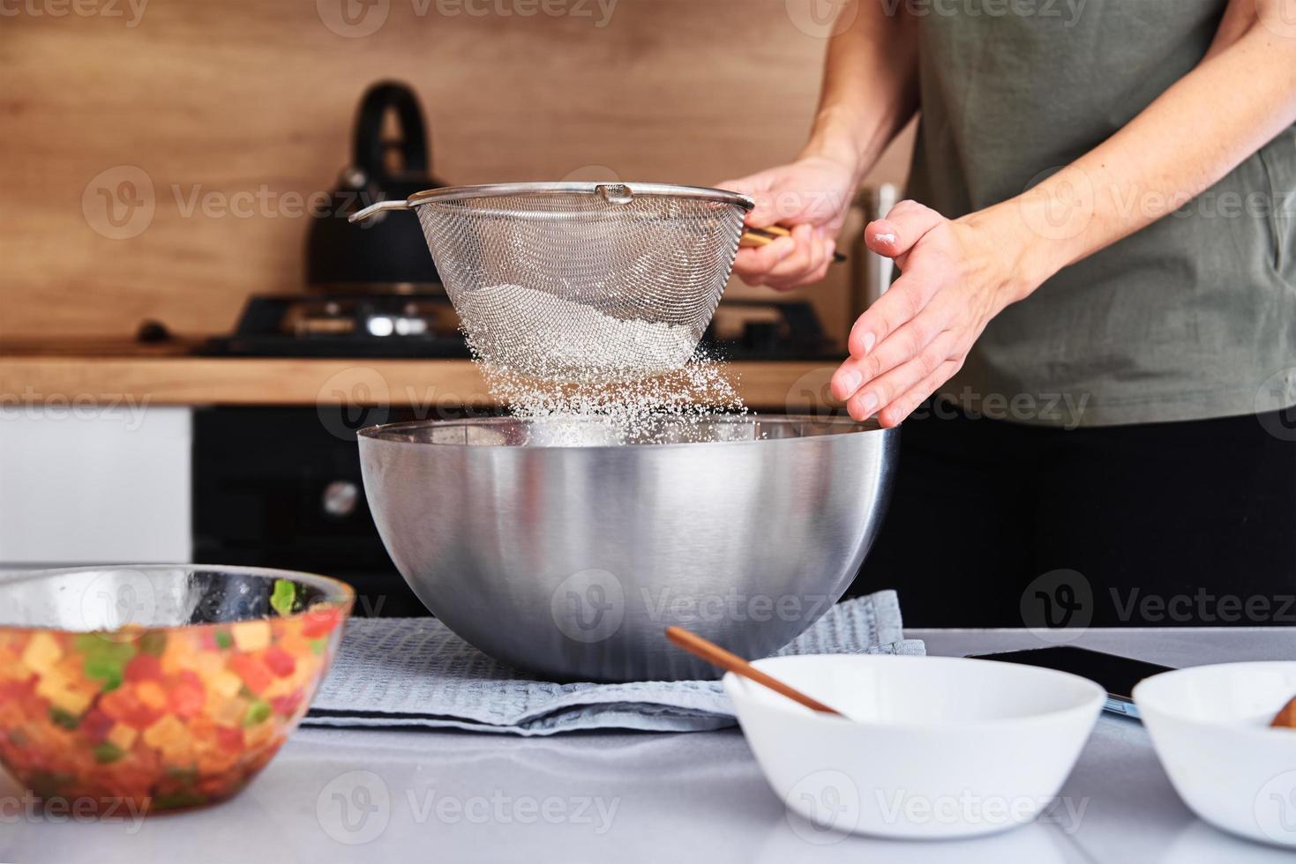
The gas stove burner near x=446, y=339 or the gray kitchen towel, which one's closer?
gray kitchen towel
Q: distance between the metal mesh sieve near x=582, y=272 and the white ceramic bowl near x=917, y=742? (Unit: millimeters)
499
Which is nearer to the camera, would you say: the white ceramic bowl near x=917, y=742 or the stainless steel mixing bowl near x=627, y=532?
white ceramic bowl
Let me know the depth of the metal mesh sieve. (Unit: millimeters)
1194
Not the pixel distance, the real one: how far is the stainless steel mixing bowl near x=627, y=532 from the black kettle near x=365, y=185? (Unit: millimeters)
1238
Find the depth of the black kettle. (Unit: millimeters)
2087
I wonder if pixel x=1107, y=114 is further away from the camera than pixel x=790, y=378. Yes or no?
No
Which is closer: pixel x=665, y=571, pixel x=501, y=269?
pixel x=665, y=571
